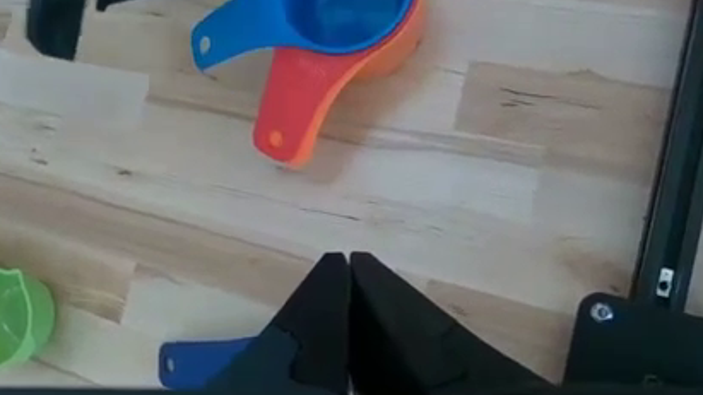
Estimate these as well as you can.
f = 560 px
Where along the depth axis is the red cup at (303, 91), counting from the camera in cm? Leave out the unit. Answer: 30.5
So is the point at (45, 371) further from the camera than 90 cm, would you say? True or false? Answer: false
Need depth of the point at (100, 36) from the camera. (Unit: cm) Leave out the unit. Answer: 40.3
